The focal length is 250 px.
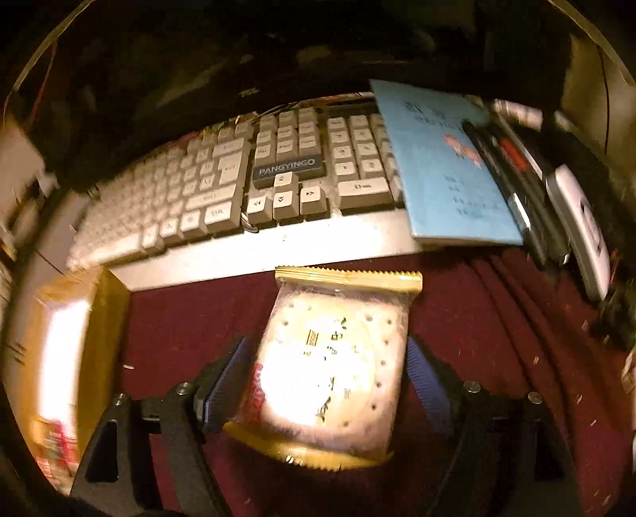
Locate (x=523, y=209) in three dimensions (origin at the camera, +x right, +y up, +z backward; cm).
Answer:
(13.0, 4.2, -11.7)

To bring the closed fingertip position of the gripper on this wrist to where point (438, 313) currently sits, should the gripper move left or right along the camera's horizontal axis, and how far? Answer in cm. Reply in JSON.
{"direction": "right", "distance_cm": 6.2}

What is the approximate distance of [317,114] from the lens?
0.617ft

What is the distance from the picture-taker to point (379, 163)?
155 millimetres

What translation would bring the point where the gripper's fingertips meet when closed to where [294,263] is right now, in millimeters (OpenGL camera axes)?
(-20, 43, -27)

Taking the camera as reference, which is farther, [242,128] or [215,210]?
[242,128]

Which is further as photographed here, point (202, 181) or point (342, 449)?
point (202, 181)

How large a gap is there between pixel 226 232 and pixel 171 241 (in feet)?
0.165

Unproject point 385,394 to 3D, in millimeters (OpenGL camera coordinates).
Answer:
(26, -51, -93)

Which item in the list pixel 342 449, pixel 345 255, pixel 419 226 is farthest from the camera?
pixel 345 255

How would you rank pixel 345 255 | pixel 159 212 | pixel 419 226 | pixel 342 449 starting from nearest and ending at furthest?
1. pixel 342 449
2. pixel 419 226
3. pixel 345 255
4. pixel 159 212

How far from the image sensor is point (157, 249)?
17.0 cm

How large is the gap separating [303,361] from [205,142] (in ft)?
0.727

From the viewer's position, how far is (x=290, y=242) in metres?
0.161

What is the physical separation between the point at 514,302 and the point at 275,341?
135 mm

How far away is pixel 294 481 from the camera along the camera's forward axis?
3.51 inches

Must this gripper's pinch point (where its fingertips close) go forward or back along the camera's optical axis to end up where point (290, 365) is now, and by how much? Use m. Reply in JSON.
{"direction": "back", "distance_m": 0.026}

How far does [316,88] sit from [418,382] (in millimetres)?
249

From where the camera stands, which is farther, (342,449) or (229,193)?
(229,193)

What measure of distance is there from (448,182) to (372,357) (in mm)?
113

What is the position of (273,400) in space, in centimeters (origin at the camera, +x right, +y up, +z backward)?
(-2.2, -5.6, -9.7)

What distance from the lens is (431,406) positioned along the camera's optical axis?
7.6 cm

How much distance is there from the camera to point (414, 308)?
12.9 cm

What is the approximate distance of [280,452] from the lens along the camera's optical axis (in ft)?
0.281

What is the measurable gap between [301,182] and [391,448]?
0.177 metres

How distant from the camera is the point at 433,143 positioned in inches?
5.67

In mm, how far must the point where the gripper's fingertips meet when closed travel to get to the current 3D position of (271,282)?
52
